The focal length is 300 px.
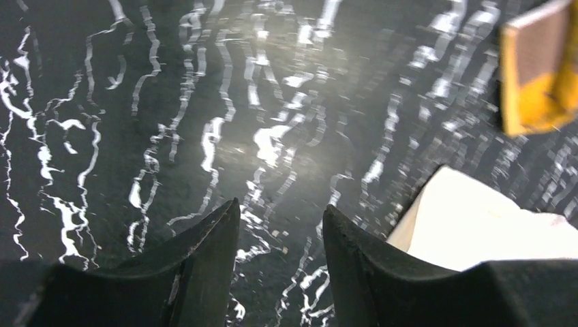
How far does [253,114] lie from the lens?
263 mm

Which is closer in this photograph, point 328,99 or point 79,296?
point 79,296

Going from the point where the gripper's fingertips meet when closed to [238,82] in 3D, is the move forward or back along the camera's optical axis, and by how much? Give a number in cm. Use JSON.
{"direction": "forward", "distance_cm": 9.9}

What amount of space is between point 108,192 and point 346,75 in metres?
0.238

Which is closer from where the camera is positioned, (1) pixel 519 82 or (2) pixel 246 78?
(2) pixel 246 78

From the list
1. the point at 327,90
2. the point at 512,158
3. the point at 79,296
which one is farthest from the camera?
the point at 512,158

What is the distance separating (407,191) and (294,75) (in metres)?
0.197

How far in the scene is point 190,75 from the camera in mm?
236

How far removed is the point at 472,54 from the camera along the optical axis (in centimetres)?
29.4

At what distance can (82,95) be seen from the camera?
0.222 metres

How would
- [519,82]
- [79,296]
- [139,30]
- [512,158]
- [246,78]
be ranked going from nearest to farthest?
[79,296] → [139,30] → [246,78] → [519,82] → [512,158]

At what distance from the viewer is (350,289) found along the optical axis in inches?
3.21

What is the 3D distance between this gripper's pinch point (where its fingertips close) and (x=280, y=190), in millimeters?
154

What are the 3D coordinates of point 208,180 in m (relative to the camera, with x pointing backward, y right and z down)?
(-0.278, -0.071, 0.013)

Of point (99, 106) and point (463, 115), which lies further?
point (463, 115)

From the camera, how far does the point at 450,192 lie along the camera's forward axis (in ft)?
1.165

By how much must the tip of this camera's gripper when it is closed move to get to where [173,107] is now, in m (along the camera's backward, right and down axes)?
(-0.094, -0.089, -0.068)

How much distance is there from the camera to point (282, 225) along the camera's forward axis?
0.322 m

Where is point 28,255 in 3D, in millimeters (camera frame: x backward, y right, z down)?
(-263, -231, 80)

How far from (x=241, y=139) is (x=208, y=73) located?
0.064 meters

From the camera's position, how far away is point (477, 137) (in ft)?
1.121

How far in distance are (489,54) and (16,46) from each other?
0.408 meters

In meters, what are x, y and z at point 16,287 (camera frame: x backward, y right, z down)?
(-0.032, -0.030, 0.013)

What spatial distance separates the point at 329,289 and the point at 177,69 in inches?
12.51

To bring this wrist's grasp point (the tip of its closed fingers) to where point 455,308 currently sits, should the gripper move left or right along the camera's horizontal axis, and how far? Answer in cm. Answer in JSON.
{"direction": "right", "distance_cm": 2.4}

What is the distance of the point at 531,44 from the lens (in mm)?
296

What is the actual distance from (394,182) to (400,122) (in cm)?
7.2
